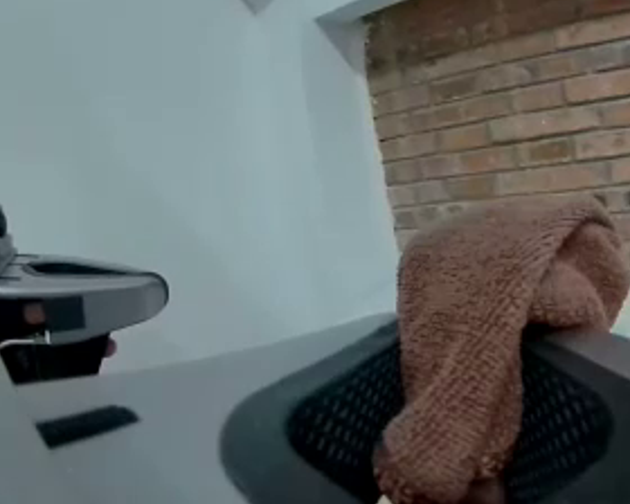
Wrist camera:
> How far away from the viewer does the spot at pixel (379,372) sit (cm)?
9.2 cm
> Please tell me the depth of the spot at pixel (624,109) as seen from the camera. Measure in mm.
430 mm
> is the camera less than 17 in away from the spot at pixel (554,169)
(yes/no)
No
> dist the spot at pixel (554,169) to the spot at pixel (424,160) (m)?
0.317 m
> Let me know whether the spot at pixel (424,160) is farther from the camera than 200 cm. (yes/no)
No
